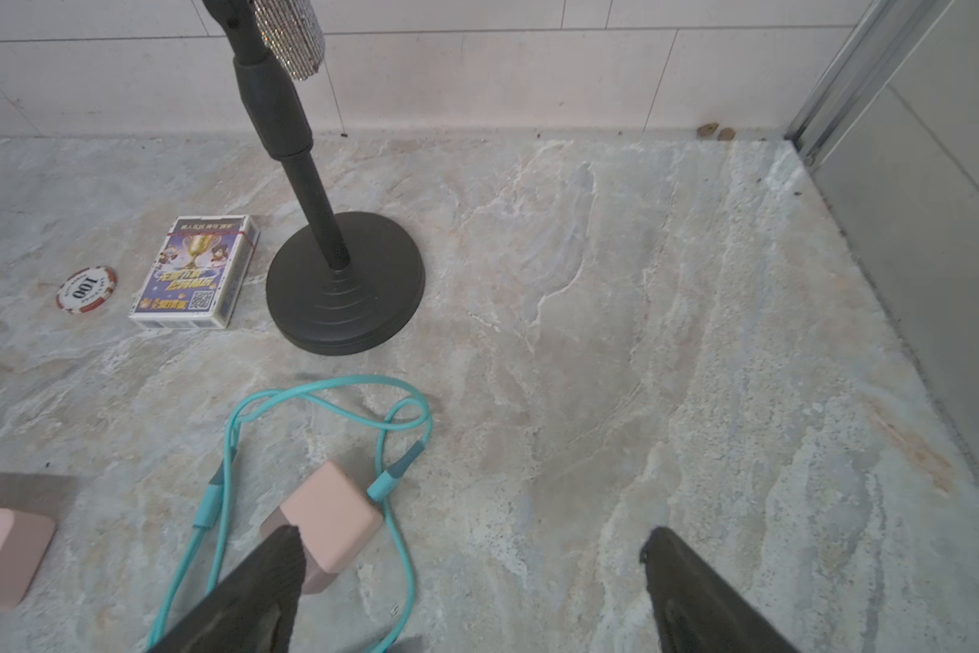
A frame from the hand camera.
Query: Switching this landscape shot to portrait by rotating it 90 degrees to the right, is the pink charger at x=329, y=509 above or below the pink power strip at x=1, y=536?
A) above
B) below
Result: B)
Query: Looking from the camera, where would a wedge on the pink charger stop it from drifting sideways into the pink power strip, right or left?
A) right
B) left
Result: B)
